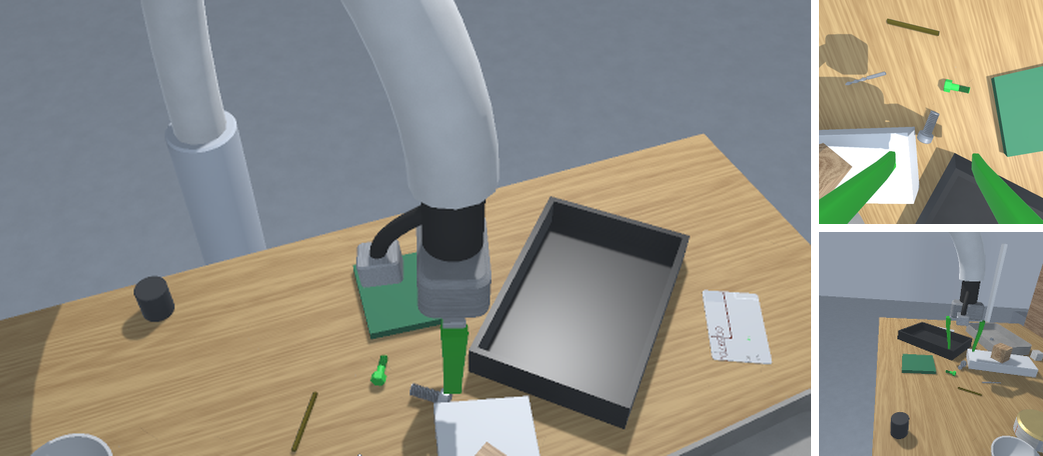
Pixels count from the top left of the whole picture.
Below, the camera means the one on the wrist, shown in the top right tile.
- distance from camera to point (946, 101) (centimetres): 15
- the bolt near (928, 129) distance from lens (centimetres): 14
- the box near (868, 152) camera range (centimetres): 14
